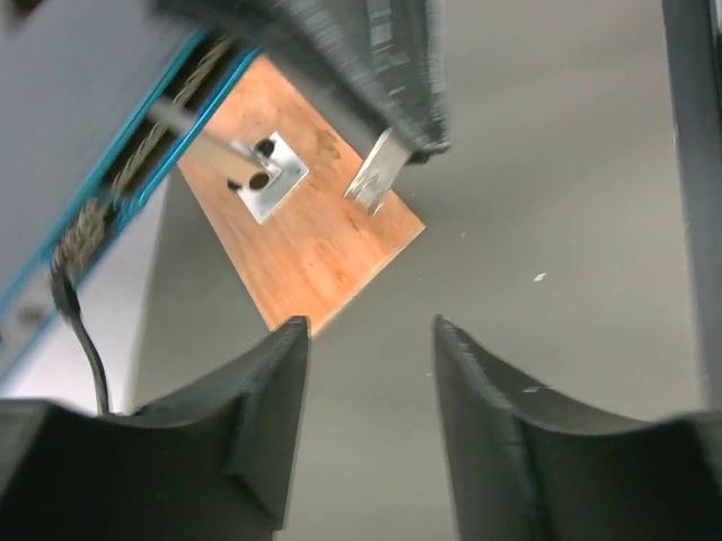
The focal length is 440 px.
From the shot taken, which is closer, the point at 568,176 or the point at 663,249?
the point at 663,249

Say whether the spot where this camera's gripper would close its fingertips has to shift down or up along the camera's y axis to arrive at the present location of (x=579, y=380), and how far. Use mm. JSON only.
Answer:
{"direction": "down", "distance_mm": 76}

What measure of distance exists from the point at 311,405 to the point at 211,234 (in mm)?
305

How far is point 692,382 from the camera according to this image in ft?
1.133

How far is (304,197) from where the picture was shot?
0.570 m

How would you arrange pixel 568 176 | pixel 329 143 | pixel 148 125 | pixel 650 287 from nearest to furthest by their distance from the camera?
pixel 148 125 < pixel 650 287 < pixel 568 176 < pixel 329 143

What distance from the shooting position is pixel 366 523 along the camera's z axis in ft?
1.440

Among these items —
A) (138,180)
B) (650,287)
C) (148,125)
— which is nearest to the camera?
(148,125)

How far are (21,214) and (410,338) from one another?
0.345 meters

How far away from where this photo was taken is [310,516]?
1.535 ft

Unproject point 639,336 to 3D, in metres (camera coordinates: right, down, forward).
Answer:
(0.231, 0.055, 0.370)

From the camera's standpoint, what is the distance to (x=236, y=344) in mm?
575

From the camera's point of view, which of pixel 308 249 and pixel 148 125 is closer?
pixel 148 125

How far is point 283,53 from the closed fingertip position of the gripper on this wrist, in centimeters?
11.0

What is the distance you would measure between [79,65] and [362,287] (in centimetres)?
32.3

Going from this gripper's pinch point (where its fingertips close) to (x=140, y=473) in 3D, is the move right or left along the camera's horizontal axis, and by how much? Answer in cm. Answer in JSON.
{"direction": "left", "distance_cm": 2.8}

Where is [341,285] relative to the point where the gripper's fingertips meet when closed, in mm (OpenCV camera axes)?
(-31, -2, 362)

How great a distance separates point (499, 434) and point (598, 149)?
1.402ft

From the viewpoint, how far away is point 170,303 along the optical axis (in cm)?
65.6

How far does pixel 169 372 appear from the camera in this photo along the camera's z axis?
2.038ft

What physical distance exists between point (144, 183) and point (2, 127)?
0.476 feet

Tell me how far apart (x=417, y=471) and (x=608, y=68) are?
0.444 metres

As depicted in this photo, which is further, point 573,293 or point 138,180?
point 573,293

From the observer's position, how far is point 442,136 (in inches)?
6.64

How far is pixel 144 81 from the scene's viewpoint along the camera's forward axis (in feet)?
0.841

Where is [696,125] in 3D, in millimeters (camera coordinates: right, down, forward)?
(294, -130, 388)

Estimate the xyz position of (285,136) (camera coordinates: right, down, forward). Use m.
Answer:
(-0.113, -0.188, 0.614)
